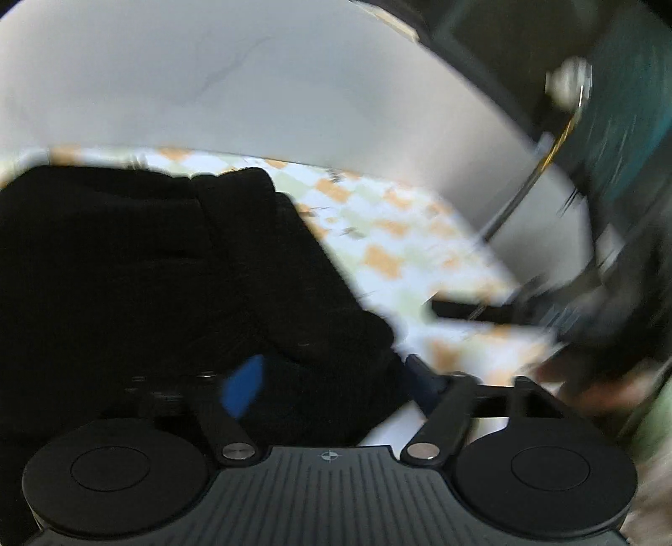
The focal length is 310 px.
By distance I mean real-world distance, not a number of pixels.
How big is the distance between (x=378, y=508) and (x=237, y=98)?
1.229ft

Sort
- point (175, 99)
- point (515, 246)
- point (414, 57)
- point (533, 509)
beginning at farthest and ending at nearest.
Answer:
1. point (515, 246)
2. point (414, 57)
3. point (175, 99)
4. point (533, 509)

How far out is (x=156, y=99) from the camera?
0.808 ft

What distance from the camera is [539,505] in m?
0.037

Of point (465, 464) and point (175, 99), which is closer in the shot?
point (465, 464)

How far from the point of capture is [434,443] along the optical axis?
0.202 ft

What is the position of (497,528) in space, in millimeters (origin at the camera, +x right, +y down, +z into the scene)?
(27, 41, 35)

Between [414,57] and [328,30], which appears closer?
[328,30]

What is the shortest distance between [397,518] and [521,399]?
2.24 inches

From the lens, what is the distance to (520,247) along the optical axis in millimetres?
898

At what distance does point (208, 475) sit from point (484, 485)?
0.175 feet

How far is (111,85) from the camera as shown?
202 mm

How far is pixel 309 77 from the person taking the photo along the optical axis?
0.311 m

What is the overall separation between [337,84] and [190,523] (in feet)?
1.364

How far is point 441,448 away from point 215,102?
36.6 cm

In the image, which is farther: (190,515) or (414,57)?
(414,57)

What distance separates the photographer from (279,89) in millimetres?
310

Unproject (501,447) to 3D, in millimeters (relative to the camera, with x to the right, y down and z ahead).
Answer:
(36, 36, 54)

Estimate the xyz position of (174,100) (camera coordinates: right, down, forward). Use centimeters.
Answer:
(-17.1, -19.7, 25.9)

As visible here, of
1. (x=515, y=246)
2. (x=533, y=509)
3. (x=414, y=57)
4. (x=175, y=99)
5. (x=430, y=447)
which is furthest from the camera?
(x=515, y=246)

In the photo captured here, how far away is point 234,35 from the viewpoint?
22.9 cm

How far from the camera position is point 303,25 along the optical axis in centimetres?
24.7

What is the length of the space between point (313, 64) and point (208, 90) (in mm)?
124
